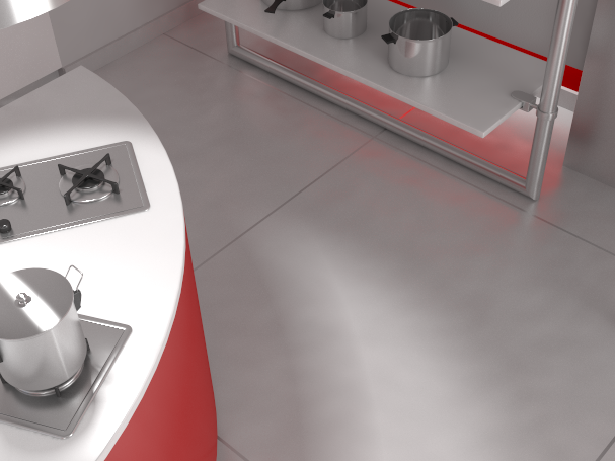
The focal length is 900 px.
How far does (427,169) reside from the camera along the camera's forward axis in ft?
12.1

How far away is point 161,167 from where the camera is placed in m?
2.33

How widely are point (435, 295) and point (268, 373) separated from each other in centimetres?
67

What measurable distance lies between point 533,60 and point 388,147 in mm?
682

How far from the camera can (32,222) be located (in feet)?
7.15

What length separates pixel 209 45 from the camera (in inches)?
175

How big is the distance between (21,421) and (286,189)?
79.0 inches

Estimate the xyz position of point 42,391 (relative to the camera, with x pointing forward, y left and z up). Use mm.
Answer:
(1790, 535, -324)

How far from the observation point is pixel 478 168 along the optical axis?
3619 mm

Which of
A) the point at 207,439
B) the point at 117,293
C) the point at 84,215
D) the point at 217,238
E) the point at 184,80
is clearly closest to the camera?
the point at 117,293

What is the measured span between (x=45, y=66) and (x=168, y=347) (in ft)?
8.37

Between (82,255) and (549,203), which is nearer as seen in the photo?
(82,255)

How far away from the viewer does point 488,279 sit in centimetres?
322

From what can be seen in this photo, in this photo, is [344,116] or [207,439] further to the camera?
[344,116]

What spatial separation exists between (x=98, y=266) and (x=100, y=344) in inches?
9.6

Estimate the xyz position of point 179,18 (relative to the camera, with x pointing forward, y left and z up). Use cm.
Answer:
(459, 65, 108)

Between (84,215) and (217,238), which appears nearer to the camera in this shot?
(84,215)

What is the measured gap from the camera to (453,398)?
112 inches

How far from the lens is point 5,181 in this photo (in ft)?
7.45

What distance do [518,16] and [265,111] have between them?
1157 mm

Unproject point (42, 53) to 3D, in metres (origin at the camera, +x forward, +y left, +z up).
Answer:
(4.06, 1.20, 0.80)

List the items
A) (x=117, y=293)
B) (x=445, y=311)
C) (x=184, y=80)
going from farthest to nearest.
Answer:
1. (x=184, y=80)
2. (x=445, y=311)
3. (x=117, y=293)

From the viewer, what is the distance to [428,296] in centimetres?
317
